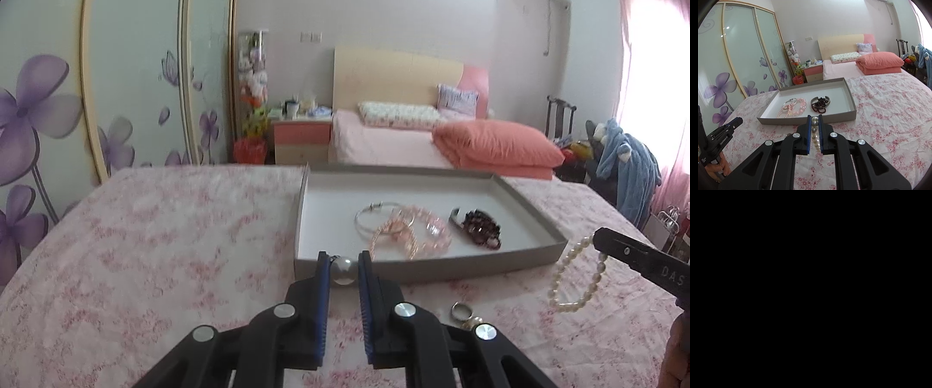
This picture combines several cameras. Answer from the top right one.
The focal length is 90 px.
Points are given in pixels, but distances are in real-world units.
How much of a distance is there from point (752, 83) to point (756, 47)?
2.171 feet

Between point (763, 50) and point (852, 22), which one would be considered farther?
point (852, 22)

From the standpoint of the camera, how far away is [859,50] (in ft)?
5.810

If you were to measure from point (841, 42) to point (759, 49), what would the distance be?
180.0cm

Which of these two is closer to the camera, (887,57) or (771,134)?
(771,134)

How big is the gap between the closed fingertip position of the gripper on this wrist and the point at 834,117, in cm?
9.8

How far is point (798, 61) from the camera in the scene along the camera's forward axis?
6.941ft

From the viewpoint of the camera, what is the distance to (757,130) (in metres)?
0.261

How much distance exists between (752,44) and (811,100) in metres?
1.509

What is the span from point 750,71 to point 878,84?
1456mm

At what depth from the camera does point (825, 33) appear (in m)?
1.830

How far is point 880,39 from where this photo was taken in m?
1.635

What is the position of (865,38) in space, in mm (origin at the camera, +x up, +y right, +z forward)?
(1412, 1272, 1672)

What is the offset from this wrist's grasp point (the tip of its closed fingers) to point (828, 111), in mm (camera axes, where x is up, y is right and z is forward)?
(-14, 39, 141)

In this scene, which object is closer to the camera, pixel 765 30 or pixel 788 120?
pixel 788 120

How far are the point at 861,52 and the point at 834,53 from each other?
678 mm

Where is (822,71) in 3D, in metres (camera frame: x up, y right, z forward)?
(0.541, 0.172, 2.002)

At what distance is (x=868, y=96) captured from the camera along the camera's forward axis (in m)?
0.274

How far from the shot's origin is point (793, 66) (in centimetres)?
218.5

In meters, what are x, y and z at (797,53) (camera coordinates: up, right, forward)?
(1.085, -0.454, 2.167)

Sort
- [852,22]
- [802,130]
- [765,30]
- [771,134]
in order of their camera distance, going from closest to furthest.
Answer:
[802,130]
[771,134]
[765,30]
[852,22]

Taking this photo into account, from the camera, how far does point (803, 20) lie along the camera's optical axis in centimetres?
167.6

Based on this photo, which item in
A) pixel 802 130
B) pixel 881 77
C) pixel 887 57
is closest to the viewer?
pixel 802 130

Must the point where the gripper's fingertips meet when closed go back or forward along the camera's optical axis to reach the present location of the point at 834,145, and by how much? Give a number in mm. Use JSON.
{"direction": "back", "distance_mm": 61}

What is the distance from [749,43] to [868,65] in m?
1.768

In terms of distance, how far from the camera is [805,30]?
182.8cm

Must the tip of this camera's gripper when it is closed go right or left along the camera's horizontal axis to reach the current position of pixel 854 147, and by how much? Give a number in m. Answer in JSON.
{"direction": "right", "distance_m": 0.034}
